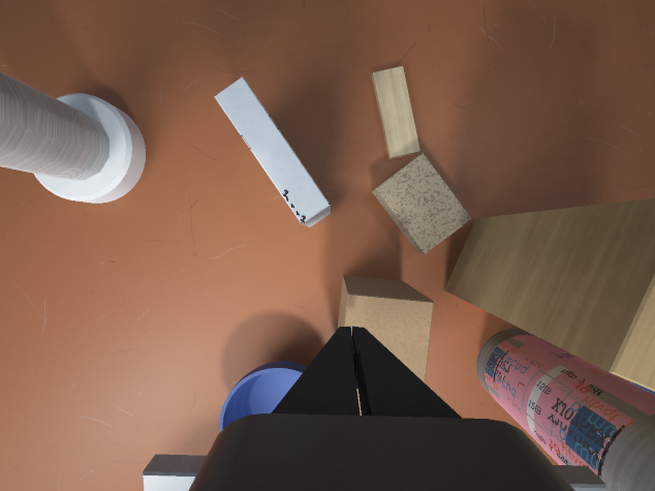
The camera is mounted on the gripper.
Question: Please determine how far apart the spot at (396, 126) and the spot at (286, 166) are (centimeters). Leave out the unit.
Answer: 11.8

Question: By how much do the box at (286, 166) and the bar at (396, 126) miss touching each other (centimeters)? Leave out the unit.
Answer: 7.0

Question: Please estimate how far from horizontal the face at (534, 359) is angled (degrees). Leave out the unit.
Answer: 90

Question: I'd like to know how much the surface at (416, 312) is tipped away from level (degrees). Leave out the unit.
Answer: 0

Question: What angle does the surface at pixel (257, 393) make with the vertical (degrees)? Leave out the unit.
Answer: 89

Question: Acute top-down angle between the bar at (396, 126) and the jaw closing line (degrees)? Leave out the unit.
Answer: 77

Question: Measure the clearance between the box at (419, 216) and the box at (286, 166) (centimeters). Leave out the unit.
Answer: 4.2

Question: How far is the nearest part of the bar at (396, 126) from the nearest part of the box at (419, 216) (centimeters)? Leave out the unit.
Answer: 0.5

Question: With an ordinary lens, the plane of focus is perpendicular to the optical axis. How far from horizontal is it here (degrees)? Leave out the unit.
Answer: 2

